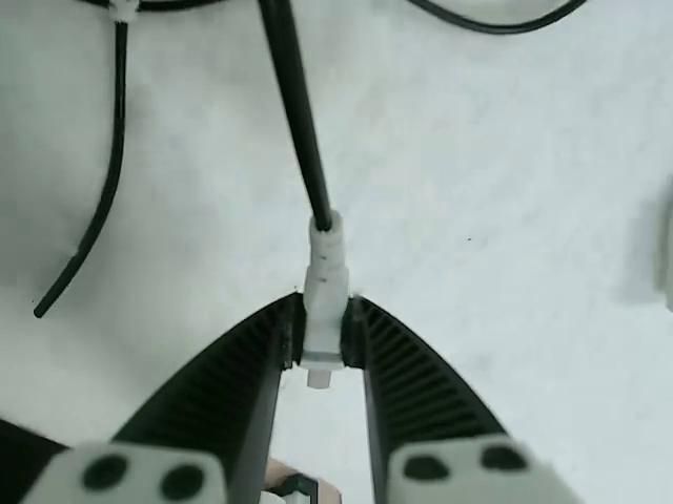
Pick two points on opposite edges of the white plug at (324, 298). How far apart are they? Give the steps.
True size ~ 1.2 cm
Opposite edges: (303, 298), (347, 300)
Apparent size = sqrt((347 - 303)**2 + (300 - 298)**2) = 44 px
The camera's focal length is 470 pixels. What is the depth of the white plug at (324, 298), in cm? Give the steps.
Distance from the camera = focal length * true size / apparent size = 470 * 1.2 / 44 = 12.8 cm
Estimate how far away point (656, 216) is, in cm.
18.2
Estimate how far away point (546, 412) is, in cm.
22.8
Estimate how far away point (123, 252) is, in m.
0.19
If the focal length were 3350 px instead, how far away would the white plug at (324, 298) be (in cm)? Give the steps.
Distance from the camera = focal length * true size / apparent size = 3350 * 1.2 / 44 = 91.4 cm
